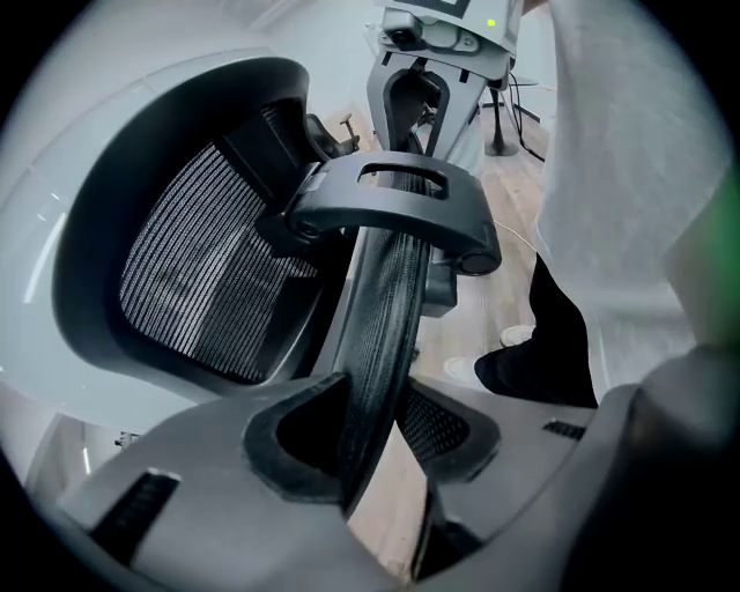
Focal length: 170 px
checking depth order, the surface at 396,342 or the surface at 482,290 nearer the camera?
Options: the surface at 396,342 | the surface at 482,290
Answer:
the surface at 396,342
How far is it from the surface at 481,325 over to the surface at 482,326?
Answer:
0.8 cm
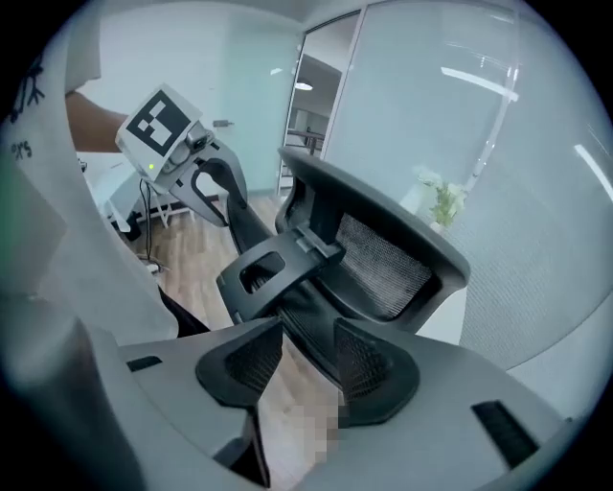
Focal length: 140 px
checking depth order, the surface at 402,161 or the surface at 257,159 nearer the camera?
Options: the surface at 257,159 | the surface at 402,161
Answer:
the surface at 402,161
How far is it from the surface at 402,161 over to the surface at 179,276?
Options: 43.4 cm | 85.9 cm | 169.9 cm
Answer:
169.9 cm
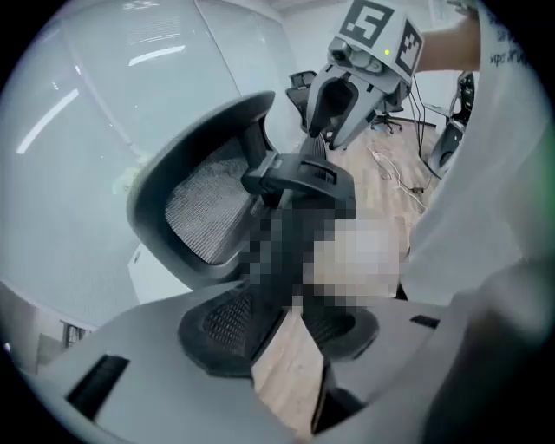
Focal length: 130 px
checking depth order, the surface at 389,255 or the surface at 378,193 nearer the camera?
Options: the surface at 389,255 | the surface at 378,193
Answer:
the surface at 389,255
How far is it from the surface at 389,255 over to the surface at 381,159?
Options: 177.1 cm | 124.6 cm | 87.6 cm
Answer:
124.6 cm
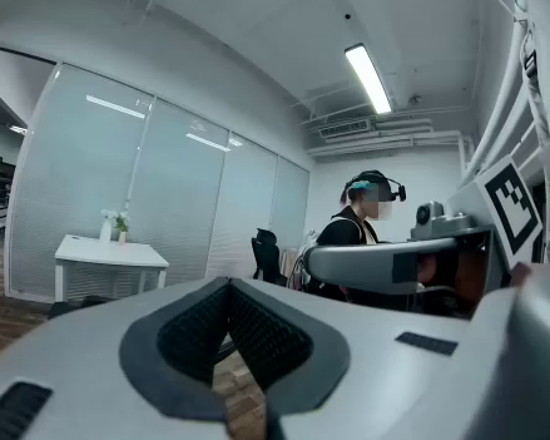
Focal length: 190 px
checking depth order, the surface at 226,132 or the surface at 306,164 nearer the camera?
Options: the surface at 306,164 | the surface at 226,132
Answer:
the surface at 226,132
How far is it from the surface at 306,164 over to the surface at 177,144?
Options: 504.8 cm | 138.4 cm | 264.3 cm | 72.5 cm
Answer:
264.3 cm
